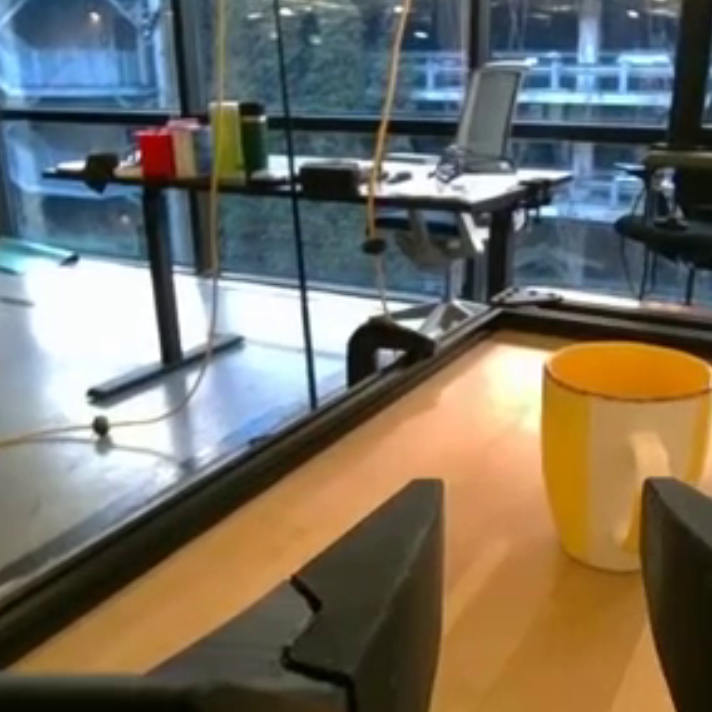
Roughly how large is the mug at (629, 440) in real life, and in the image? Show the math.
Physical span ≈ 12.2 cm
Endpoints: (629, 344), (629, 570)
Apparent span = 570 − 344 = 226 px
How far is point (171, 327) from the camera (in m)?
3.06
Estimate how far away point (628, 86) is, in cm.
300.1
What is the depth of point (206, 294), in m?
3.74
